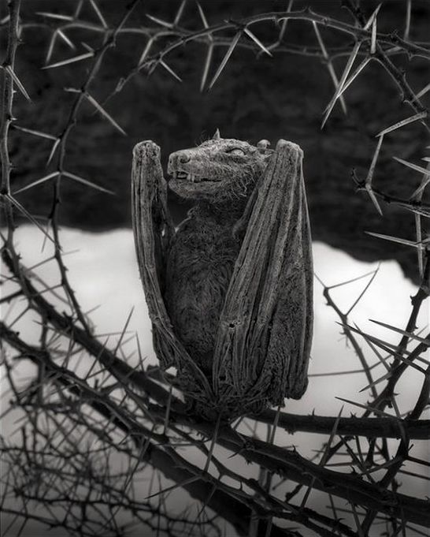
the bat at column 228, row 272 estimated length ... 14.0cm
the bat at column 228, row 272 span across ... 8.5cm
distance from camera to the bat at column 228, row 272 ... 57.2cm
